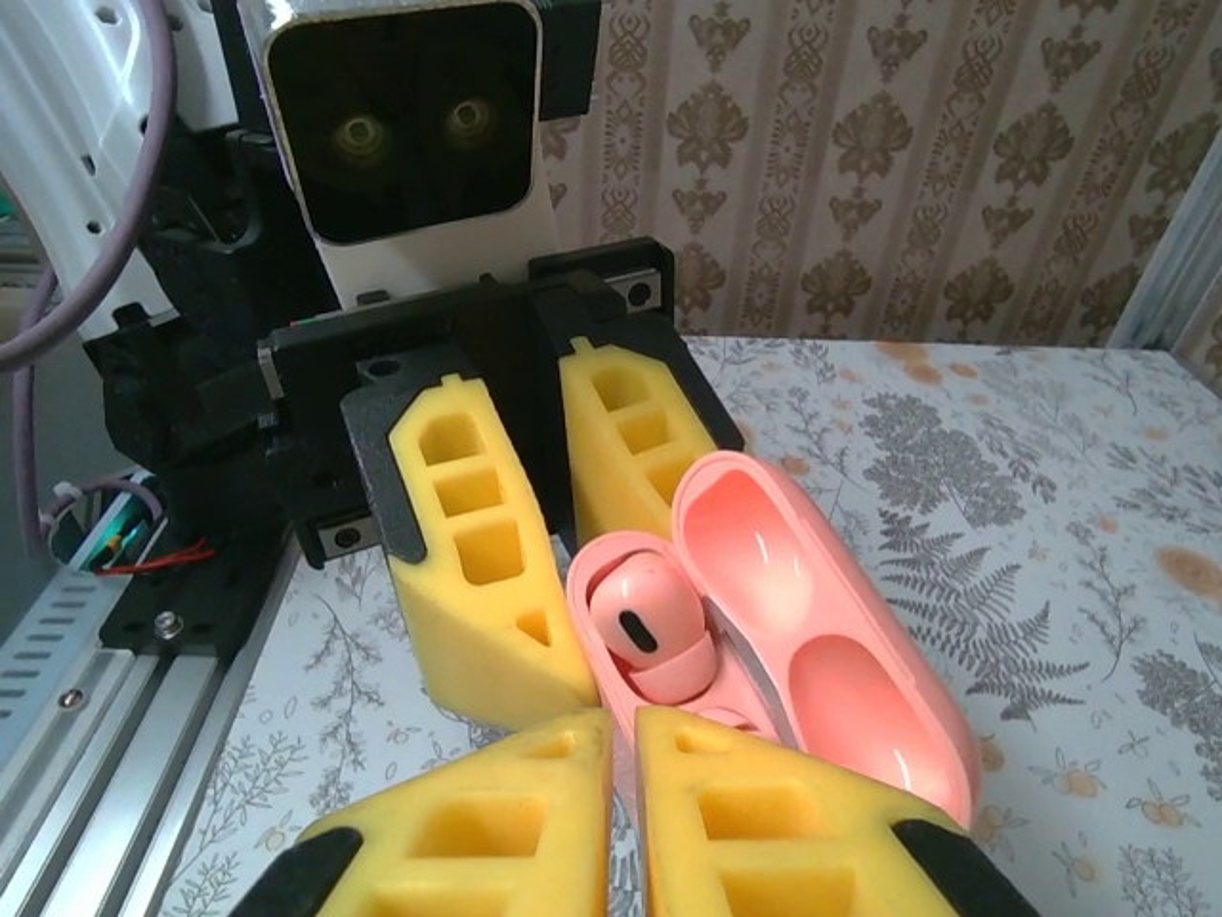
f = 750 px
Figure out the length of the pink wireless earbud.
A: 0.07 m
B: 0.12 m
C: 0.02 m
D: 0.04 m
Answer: C
